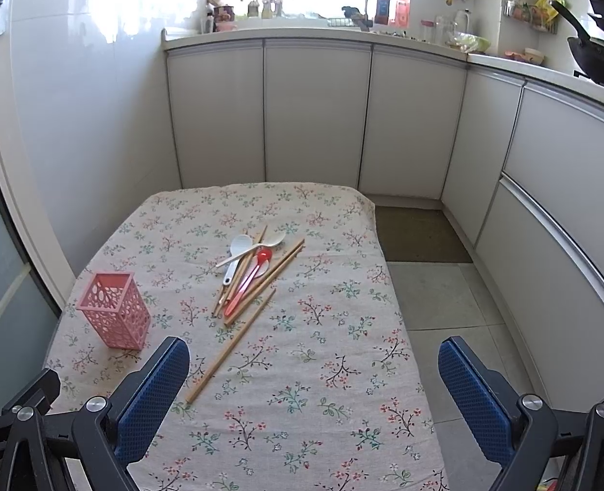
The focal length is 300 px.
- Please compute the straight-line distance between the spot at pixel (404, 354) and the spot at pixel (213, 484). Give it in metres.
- Approximately 0.32 m.
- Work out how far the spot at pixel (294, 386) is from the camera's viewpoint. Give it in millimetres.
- About 368 mm from the camera.
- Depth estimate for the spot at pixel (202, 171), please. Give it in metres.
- Depth: 1.26 m.
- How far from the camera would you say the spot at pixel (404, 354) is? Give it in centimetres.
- 40 cm or so.
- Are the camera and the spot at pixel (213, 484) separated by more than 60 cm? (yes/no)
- no
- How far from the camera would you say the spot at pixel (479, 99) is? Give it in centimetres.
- The depth is 87 cm.
